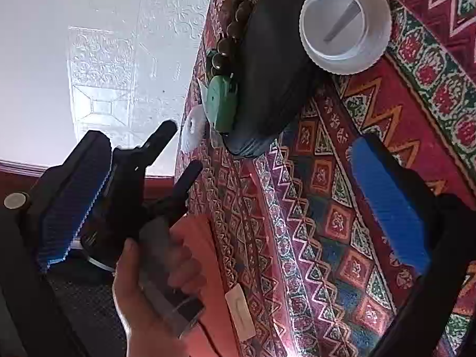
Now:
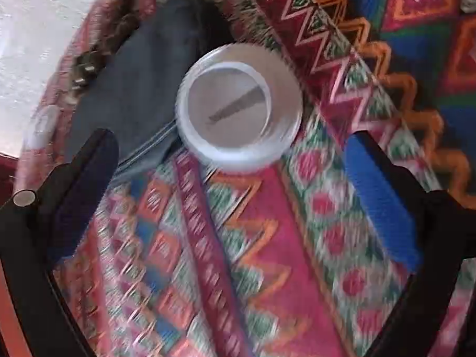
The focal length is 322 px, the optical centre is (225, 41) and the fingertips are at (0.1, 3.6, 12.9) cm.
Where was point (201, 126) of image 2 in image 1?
[321, 47]
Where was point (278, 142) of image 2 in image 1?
[380, 38]
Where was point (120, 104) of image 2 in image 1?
[257, 68]
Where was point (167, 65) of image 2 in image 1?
[285, 19]
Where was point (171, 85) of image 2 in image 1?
[294, 31]
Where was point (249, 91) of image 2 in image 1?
[347, 7]
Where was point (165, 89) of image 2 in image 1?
[289, 39]
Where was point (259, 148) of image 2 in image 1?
[368, 44]
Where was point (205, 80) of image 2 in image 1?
[315, 11]
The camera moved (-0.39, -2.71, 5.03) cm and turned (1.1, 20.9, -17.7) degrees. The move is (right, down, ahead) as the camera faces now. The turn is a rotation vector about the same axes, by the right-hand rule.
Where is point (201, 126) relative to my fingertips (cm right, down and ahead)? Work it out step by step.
Same point in image 1: (321, 47)
Lens distortion: small
Without the rotation = (321, 47) rotated by (-1.1, -20.9, 17.7) degrees = (196, 63)
Parallax in y = 63 - 126 = -63 px
Pixels from centre = 63 - 41 = 22 px
Depth = (focal length × move down - pixels from centre × move ahead) / parallax = (322 × (-2.71) - 22 × 5.03) / (-63) = (-872.62 - 110.66) / (-63) = -983.28 / (-63) = 15.6 cm
Right of the camera ≈ -1.2 cm
Down from the camera ≈ 4.3 cm
From the fingertips = (right, down, depth) - fingertips = (-1.2, 4.3, 15.6) - (0.1, 3.6, 12.9) = (-1.3, 0.7, 2.7) cm
Between the fingers? no
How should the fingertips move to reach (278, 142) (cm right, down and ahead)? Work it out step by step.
Same point in image 1: (380, 38)
Lens distortion: large, but it mostly cancels out here
Without the rotation = (380, 38) rotated by (-1.1, -20.9, 17.7) degrees = (247, 70)
Parallax in y = 70 - 142 = -72 px
Pixels from centre = 70 - 41 = 29 px
Depth = (focal length × move down - pixels from centre × move ahead) / parallax = (322 × (-2.71) - 29 × 5.03) / (-72) = (-872.62 - 145.87) / (-72) = -1018.49 / (-72) = 14.1 cm
Right of the camera ≈ 2.4 cm
Down from the camera ≈ 4.7 cm
From the fingertips = (right, down, depth) - fingertips = (2.4, 4.7, 14.1) - (0.1, 3.6, 12.9) = (2.3, 1.1, 1.2) cm
Between the fingers? maybe
